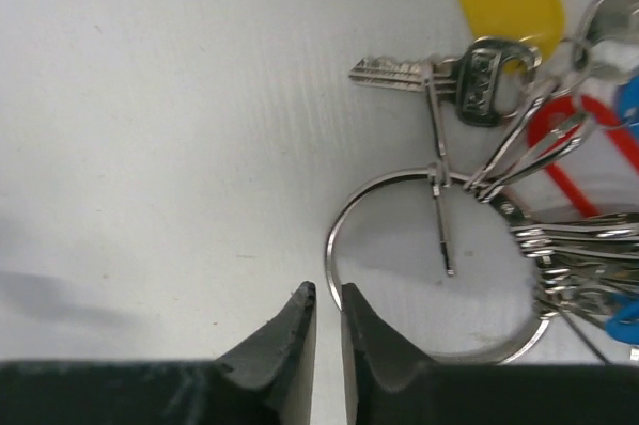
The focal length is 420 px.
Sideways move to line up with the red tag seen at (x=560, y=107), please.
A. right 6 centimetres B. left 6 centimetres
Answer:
A.
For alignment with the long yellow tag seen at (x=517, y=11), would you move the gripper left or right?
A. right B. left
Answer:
A.
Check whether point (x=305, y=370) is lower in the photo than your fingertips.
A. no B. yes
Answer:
B.
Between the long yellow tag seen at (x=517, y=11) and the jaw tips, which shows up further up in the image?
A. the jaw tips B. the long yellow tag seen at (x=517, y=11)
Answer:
B.
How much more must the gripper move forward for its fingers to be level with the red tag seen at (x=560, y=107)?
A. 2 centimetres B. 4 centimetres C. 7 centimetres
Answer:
A.
